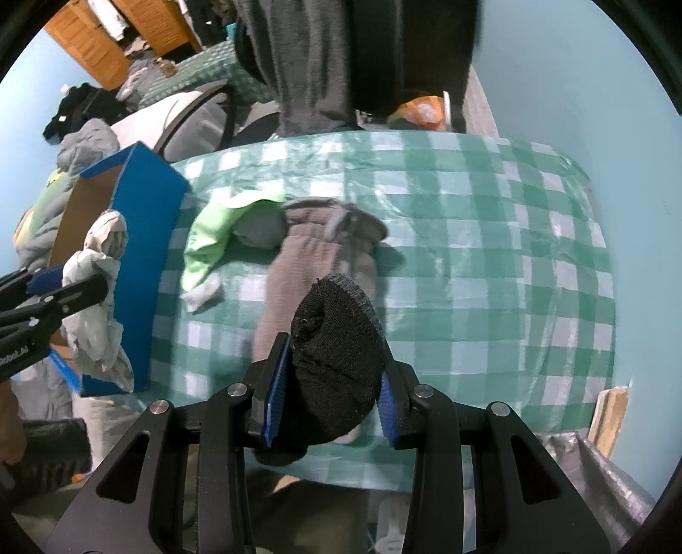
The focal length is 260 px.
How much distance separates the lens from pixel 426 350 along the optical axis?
215 mm

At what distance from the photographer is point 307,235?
0.693ft

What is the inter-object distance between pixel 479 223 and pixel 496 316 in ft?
0.30

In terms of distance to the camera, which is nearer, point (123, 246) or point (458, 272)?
point (123, 246)

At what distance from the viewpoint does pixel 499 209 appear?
0.745 feet

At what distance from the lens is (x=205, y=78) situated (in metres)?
1.10

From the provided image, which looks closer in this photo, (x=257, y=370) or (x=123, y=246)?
(x=257, y=370)

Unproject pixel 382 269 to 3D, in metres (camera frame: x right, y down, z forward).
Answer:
(0.048, -0.006, 0.241)

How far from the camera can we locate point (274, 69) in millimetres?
470

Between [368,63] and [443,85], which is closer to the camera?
[368,63]

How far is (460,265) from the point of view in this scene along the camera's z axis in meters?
0.23

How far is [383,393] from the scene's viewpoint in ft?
0.28

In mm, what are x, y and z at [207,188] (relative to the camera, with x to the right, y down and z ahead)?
(-166, -120, 316)

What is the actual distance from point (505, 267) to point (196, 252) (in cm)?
32.1

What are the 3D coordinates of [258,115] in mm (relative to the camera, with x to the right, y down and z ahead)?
(-427, -966, 1323)

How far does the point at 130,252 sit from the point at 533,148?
1.673 ft

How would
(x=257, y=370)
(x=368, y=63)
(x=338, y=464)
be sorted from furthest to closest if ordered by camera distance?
(x=368, y=63), (x=338, y=464), (x=257, y=370)

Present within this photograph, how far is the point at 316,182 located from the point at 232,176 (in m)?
0.12

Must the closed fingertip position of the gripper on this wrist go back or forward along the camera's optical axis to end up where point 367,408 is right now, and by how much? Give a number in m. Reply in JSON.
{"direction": "back", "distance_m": 0.034}

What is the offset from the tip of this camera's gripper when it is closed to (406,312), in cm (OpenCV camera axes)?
(6.7, -0.5, 9.8)

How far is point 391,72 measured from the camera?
1.088ft

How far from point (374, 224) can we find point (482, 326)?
0.14m

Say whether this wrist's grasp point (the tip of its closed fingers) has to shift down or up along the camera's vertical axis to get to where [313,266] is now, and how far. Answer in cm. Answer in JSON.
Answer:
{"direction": "up", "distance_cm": 4.4}

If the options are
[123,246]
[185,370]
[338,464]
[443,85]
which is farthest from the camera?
[443,85]

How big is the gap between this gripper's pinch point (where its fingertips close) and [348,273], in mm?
81

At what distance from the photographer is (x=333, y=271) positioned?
0.20 metres

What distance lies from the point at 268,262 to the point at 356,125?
1.414ft
